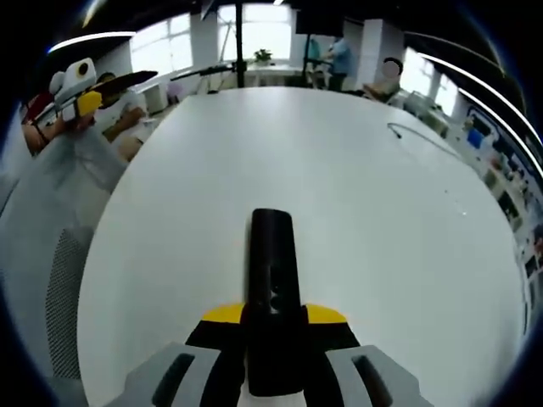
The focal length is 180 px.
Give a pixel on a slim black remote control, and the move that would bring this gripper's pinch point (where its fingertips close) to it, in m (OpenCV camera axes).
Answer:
(271, 271), offset (-0.012, -0.018, -0.005)

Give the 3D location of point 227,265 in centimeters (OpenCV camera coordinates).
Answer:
(-3.8, 4.0, 14.9)

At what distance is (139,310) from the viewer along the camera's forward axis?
11.3 centimetres

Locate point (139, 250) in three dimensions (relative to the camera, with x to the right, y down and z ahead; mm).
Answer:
(-140, 33, 151)

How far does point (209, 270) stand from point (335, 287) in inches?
4.30

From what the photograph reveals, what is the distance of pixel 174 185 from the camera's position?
212mm

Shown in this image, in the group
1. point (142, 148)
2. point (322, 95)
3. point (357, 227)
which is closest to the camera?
point (357, 227)

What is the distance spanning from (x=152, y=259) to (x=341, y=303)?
178 mm

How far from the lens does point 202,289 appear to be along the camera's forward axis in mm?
134

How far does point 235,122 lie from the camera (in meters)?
0.341

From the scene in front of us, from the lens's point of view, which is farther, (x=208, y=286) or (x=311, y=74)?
(x=311, y=74)

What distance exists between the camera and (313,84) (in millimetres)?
1707

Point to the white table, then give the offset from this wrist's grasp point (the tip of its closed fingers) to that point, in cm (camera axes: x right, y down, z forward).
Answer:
(382, 220), offset (11.8, -5.3, 5.6)

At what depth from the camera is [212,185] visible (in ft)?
0.695

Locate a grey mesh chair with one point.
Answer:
(51, 254)

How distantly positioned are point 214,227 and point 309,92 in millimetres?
695

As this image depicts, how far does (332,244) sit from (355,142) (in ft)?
0.806

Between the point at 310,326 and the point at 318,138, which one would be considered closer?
the point at 310,326

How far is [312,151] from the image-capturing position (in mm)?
267

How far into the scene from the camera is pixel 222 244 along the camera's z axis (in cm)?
16.1
